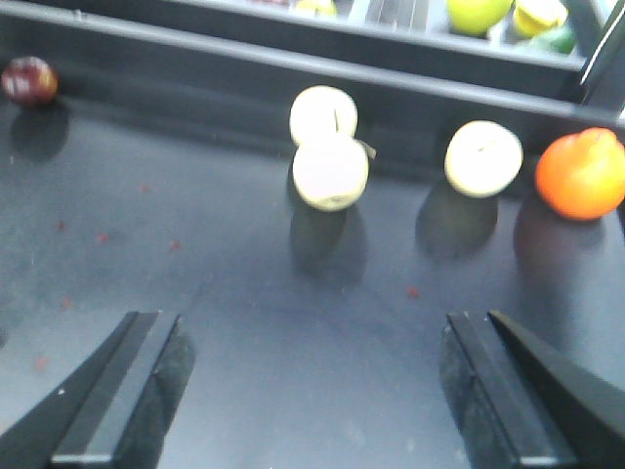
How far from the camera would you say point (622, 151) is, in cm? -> Approximately 52.5 centimeters.
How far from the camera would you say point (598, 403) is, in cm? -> Approximately 7.1 centimeters.
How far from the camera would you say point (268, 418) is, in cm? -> Approximately 38.6 centimeters.
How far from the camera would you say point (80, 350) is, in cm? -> Approximately 41.2 centimeters.
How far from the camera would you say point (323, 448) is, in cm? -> Approximately 37.4 centimeters.
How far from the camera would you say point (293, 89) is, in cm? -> Approximately 65.0 centimeters.
